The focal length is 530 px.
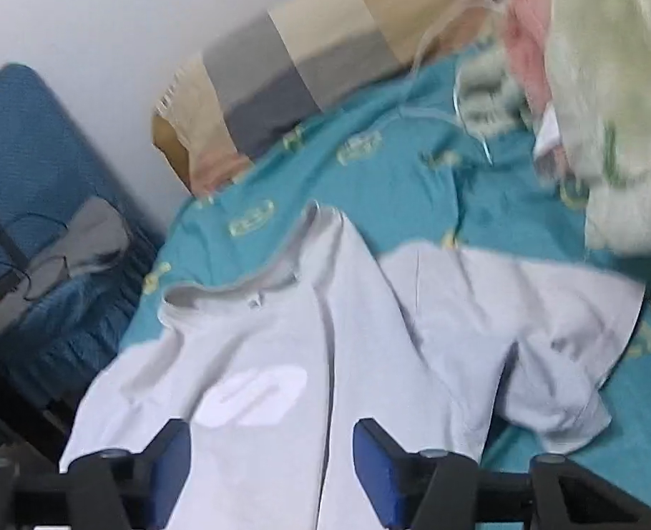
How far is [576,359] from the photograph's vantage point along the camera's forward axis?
29.2 cm

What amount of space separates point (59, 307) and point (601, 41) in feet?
3.409

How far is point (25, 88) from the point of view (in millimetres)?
1146

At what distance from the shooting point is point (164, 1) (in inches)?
41.71

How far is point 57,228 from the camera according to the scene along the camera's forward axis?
127.5 centimetres

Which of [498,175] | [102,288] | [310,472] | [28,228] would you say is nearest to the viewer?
[310,472]

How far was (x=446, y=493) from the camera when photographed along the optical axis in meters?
0.078

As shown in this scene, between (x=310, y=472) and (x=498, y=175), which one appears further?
(x=498, y=175)

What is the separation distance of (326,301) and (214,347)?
0.357ft

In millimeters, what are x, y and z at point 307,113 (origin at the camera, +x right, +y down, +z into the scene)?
(-28, -262, 895)

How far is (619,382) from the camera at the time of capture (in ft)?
0.908

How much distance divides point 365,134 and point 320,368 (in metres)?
0.486

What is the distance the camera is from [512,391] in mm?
263

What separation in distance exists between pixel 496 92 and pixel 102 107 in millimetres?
974

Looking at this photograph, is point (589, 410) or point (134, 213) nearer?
point (589, 410)

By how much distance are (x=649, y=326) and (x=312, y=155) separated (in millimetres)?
583

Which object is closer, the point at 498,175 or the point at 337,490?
the point at 337,490

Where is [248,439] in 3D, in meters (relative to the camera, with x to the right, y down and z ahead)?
(-0.053, 0.121, 0.354)

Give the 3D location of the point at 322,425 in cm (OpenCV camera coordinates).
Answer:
(-0.1, 10.1, 32.8)

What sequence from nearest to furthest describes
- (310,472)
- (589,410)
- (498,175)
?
(589,410)
(310,472)
(498,175)

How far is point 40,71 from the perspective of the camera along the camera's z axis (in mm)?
1146

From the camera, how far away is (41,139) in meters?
1.198

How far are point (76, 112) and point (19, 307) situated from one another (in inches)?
20.55
